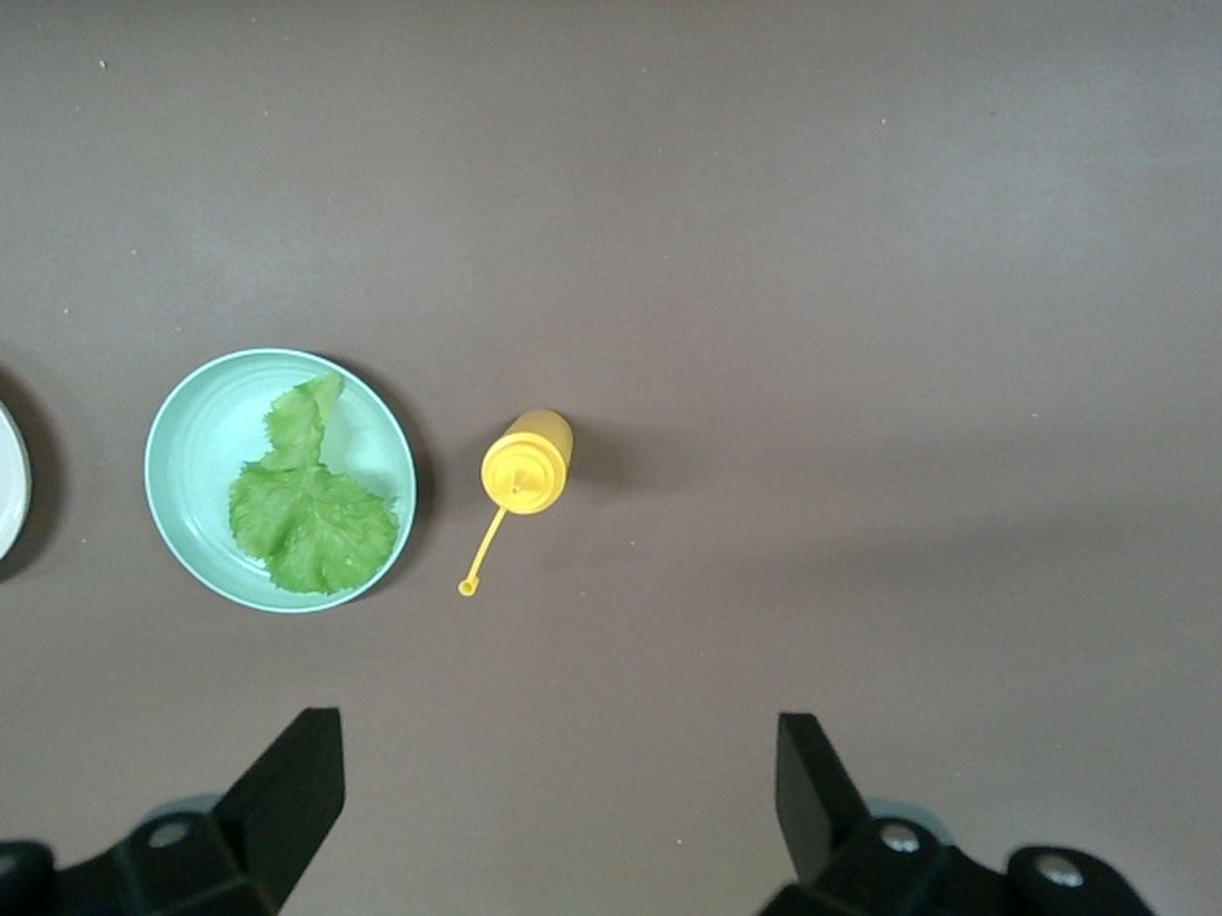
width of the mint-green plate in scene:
20.2 centimeters.
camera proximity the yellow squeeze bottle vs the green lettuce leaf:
The yellow squeeze bottle.
